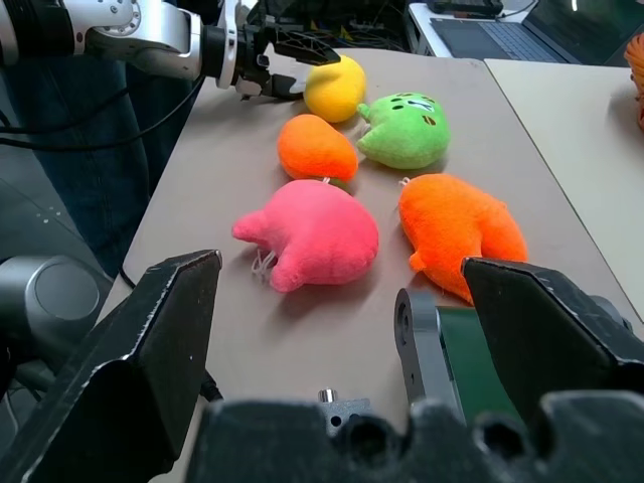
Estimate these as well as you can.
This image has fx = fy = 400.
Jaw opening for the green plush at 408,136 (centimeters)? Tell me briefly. Edge to edge, the green plush at 408,136 spans 8 centimeters.
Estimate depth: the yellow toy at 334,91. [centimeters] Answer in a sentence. The range from the camera to the yellow toy at 334,91 is 41 centimeters.
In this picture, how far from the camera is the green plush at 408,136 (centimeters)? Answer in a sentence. In this image, the depth of the green plush at 408,136 is roughly 37 centimeters.
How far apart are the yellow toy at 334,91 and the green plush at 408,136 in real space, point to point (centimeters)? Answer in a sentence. The distance separating the yellow toy at 334,91 and the green plush at 408,136 is roughly 10 centimeters.
